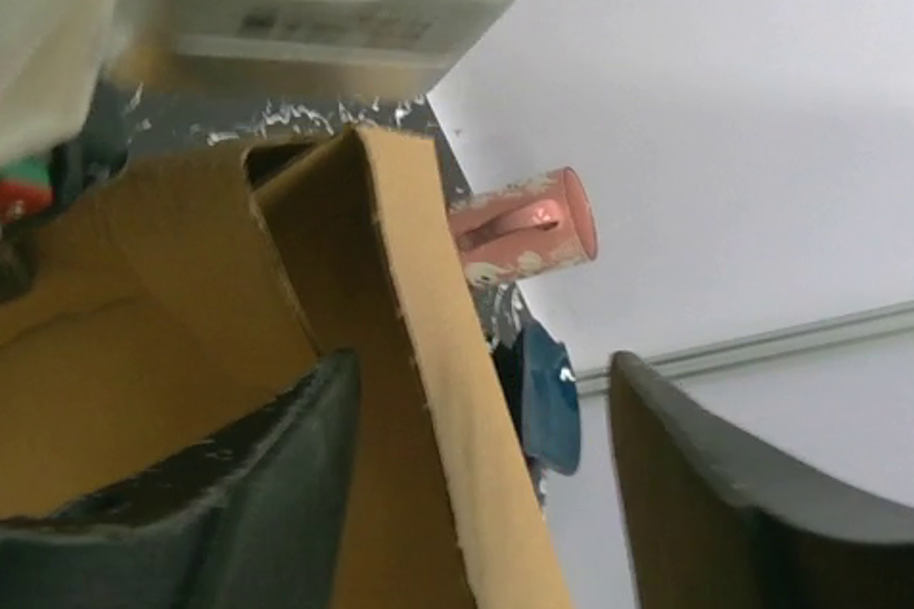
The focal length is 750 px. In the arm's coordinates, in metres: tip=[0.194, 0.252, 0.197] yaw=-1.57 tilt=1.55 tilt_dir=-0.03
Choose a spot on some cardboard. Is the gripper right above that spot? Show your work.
Cardboard: pixel (194, 286)
Going straight down, the gripper lands at: (451, 375)
Error right in the image: about -0.034 m
Error up in the image: about 0.014 m
Image right, in the arm's axes = (cos(yaw), sin(yaw)) = (cos(-1.57), sin(-1.57)) = (0.001, -1.000)
Image up, in the arm's axes = (-sin(yaw), cos(yaw)) = (1.000, 0.001)
Move = error right * image right + error up * image up = -0.034 * (0.001, -1.000) + 0.014 * (1.000, 0.001) = (0.014, 0.034) m
Target = tip + move = (0.194, 0.252) + (0.014, 0.034) = (0.208, 0.286) m
Length of the move = sqrt(0.014^2 + 0.034^2) = 0.037 m
Lined up (within 0.02 m)? 0.037 >= 0.02, so no
